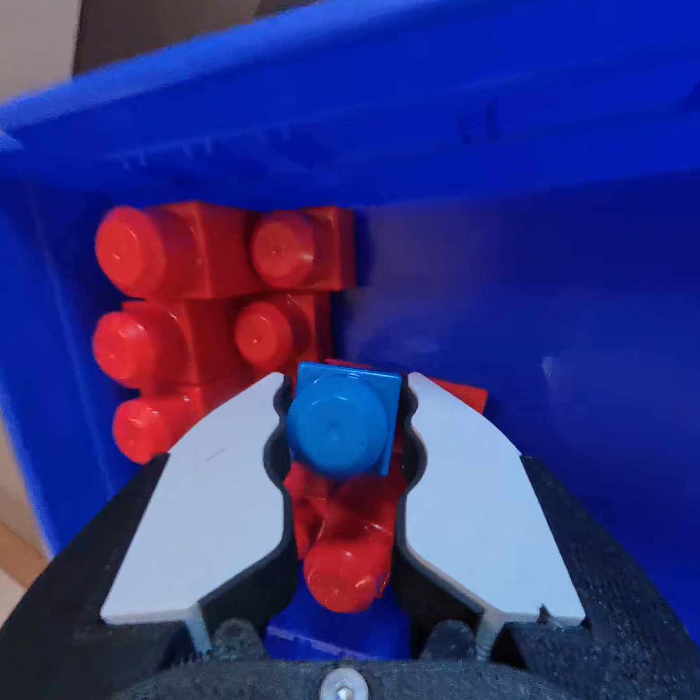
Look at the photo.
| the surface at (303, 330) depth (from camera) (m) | 0.18 |
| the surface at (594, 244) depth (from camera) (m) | 0.16 |
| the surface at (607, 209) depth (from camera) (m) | 0.15 |
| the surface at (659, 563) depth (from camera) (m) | 0.16 |
